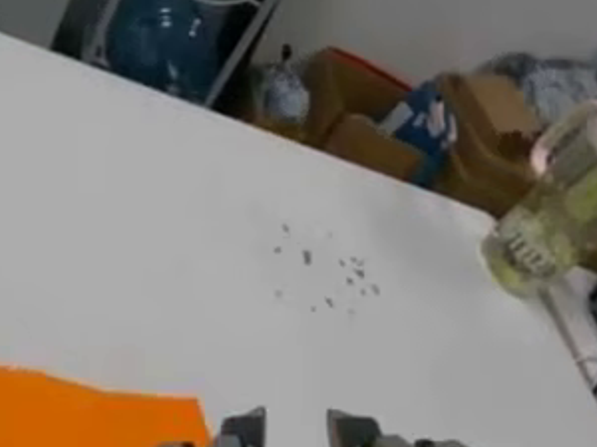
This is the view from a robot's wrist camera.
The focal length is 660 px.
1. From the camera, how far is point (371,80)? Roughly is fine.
~2.2 m
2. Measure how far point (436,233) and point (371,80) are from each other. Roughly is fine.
~1.6 m
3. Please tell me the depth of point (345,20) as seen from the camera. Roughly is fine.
~2.1 m
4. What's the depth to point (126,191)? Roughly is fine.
~0.5 m
